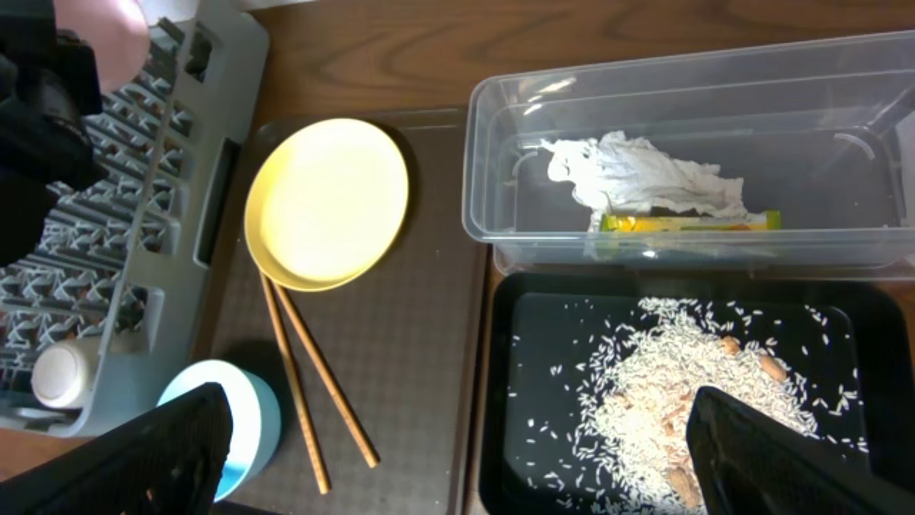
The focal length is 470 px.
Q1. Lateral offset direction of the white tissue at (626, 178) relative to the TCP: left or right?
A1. right

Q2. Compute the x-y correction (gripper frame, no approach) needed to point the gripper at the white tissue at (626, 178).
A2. right by 14.1cm and down by 3.0cm

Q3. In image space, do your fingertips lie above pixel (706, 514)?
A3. yes

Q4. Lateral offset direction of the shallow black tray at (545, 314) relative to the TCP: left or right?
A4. right

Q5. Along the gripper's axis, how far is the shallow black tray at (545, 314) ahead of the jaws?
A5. 26.7cm

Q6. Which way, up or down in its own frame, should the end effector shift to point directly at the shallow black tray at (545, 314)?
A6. down

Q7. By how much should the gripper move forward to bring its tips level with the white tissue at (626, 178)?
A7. 30.4cm

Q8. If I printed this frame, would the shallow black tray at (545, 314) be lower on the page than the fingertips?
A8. no

